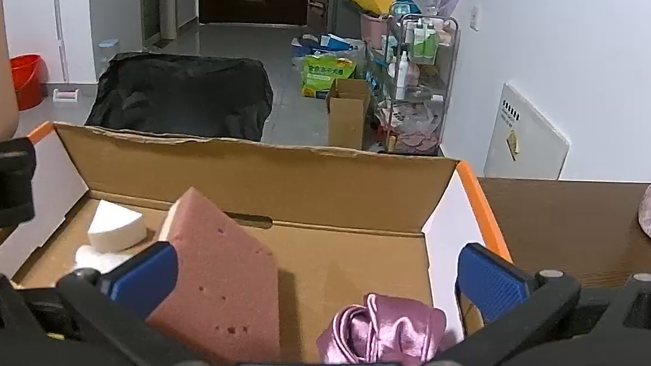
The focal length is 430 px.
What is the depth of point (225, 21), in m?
4.48
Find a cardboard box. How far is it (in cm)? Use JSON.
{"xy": [348, 96], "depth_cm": 209.7}
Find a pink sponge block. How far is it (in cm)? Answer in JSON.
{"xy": [223, 305], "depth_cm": 18.8}
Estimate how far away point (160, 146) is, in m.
0.30
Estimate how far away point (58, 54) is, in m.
2.34
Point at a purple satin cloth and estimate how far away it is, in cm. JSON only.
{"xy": [384, 329], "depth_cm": 18.3}
